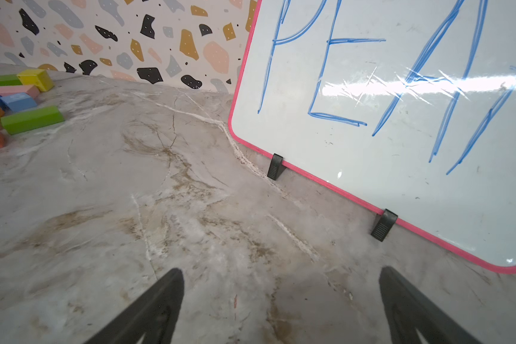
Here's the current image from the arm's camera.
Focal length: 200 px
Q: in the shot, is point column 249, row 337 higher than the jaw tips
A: Nope.
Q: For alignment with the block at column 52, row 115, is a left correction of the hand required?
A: Yep.
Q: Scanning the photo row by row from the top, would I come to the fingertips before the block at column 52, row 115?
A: Nope.
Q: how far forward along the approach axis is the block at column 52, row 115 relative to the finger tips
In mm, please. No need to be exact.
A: Approximately 240 millimeters.
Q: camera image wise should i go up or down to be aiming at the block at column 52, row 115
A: Up.
